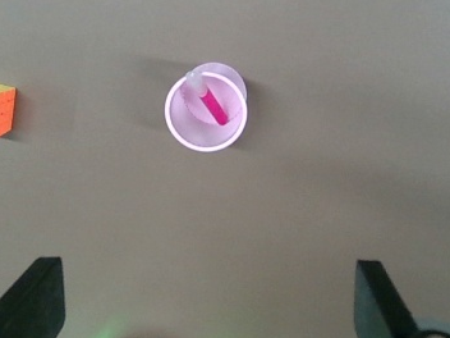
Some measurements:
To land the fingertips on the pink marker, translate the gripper 4.4 cm left, 4.7 cm up and 43.4 cm forward.
